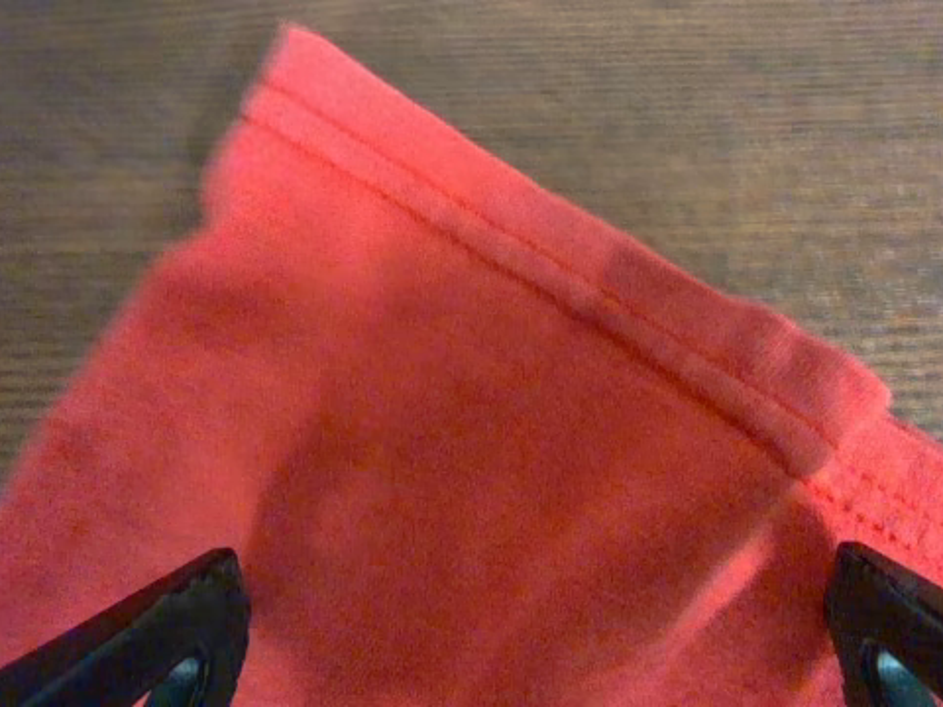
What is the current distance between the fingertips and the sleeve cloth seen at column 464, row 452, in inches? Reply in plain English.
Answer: 1.0 in.
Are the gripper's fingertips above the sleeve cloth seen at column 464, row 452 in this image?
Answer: No.
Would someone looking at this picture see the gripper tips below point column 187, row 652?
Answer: No.
